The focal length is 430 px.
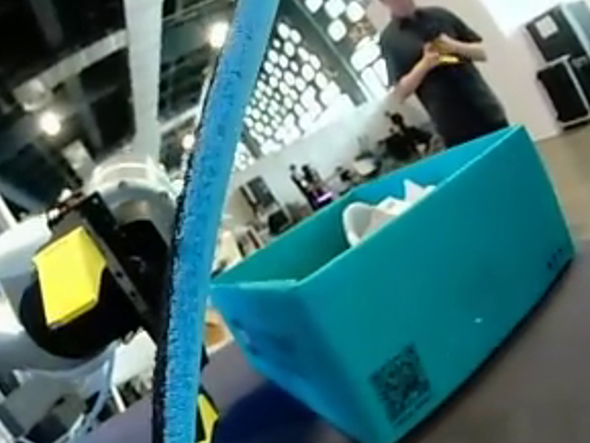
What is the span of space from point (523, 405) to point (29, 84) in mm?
6696

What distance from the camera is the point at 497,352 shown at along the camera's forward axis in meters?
0.32

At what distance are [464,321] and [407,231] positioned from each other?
8.5 cm

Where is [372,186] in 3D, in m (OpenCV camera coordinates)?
(0.116, -0.054, 0.637)

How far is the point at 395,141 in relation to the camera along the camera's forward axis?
7370 mm

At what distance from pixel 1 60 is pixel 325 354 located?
6.16 m

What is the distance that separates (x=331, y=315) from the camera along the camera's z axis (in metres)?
0.27

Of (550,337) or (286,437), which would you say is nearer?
(550,337)

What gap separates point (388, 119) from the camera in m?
7.33

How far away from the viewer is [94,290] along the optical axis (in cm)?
14.1

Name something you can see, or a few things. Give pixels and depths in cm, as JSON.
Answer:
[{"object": "insole", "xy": [194, 215], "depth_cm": 7.0}]

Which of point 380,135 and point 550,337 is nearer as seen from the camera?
point 550,337

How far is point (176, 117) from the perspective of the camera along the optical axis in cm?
784.6

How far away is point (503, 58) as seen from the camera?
4.77 meters

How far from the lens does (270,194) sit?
7568mm

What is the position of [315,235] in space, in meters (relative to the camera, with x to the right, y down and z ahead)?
(0.031, 0.021, 0.665)

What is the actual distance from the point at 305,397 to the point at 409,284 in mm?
173

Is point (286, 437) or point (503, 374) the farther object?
point (286, 437)
